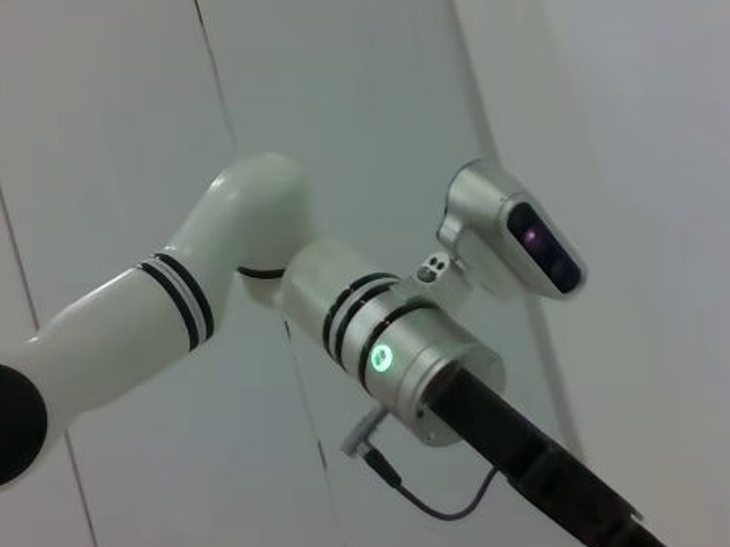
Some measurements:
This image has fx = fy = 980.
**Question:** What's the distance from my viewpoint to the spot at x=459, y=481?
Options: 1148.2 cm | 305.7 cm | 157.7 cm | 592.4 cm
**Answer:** 157.7 cm

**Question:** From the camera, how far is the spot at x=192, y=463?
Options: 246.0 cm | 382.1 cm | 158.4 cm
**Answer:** 158.4 cm

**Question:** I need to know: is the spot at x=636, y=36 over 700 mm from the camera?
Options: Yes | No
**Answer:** Yes

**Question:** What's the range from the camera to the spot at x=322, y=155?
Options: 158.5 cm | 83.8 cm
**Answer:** 158.5 cm

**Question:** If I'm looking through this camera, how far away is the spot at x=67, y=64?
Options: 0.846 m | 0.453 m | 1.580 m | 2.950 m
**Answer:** 1.580 m

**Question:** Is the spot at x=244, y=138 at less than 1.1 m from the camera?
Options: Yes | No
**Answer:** No

